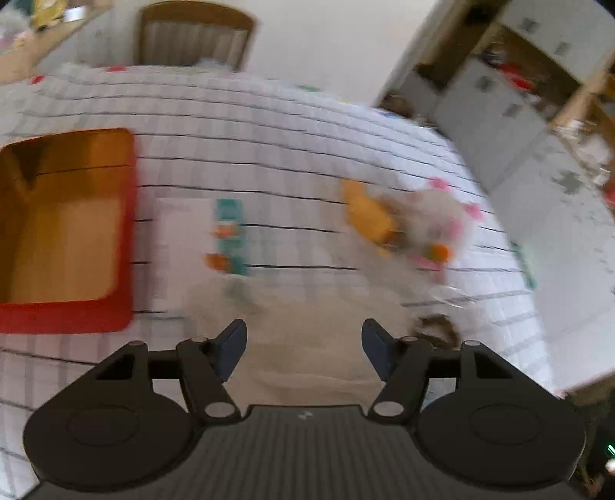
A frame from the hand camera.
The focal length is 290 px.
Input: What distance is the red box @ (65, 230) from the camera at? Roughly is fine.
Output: 9 in.
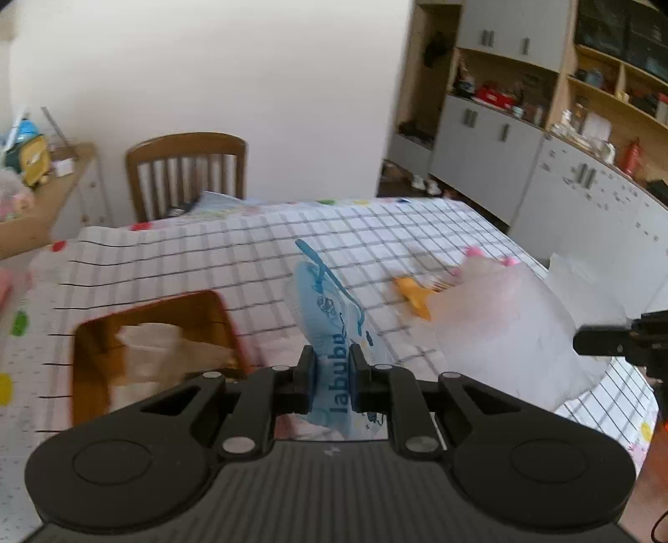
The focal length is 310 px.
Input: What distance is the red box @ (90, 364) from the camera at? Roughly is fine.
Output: 11 in.
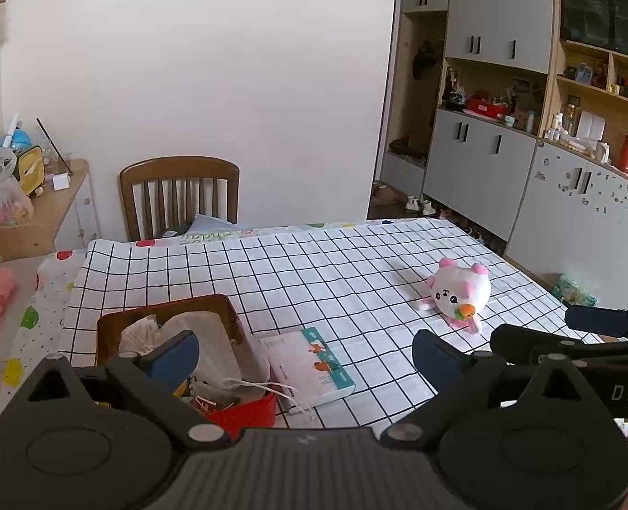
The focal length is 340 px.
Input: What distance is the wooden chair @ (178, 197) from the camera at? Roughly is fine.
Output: 49 in.
